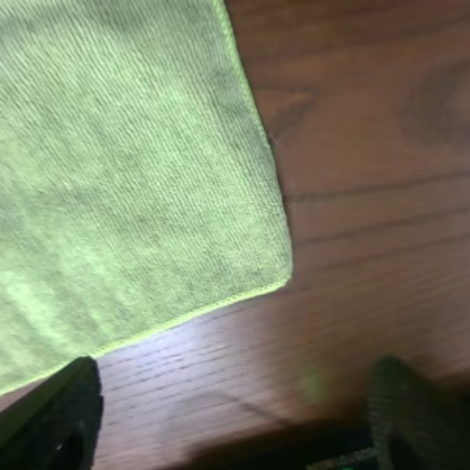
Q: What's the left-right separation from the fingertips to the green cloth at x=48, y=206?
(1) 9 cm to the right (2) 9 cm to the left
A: (2)
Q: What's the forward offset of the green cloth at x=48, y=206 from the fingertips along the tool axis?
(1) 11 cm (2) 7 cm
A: (1)
